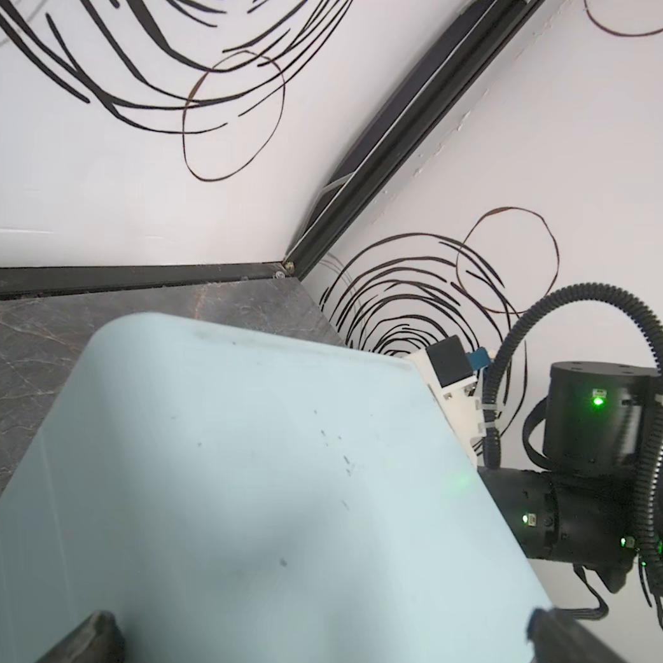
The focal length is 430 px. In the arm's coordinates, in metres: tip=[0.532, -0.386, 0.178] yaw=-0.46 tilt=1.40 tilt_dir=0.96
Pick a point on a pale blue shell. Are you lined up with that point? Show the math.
Pale blue shell: pixel (247, 496)
Spot straight below the gripper: below the picture
Gap right in the picture ≈ -0.023 m
Gap up in the picture ≈ 0.022 m
Picture right, in the arm's axes = (cos(yaw), sin(yaw)) = (cos(-0.46), sin(-0.46)) = (0.896, -0.444)
Picture up, in the arm's axes = (-sin(yaw), cos(yaw)) = (0.444, 0.896)
Move = gap right * picture right + gap up * picture up = -0.023 * (0.896, -0.444) + 0.022 * (0.444, 0.896) = (-0.011, 0.030) m
Goal = tip + move = (0.532, -0.386) + (-0.011, 0.030) = (0.521, -0.356) m
Distance to move = sqrt((-0.011)^2 + 0.030^2) = 0.032 m
Lined up (within 0.02 m)? 0.032 >= 0.02, so no
